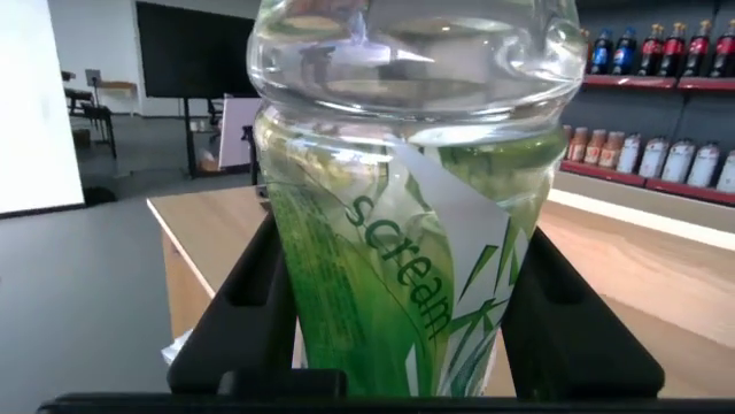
[request] What is the direct line distance between point (61, 167) and point (663, 36)? (in feet) Round it.
[reply] 12
[request] Camera distance of point (17, 205)? (in feet) Round it.
[reply] 8
[request] Point (52, 176) is how far from the camera? (in feet) Round it.
[reply] 9
[request] Tell me how far into the scene point (38, 204) sits, measured from the camera. (in feet) Round it.
[reply] 9
[request] Estimate the distance that separates point (52, 176) and point (17, 205). (in feet) Round it.
[reply] 1
[request] Which is farther from the spot the photo was taken from, point (663, 36) or point (148, 38)?
[reply] point (148, 38)
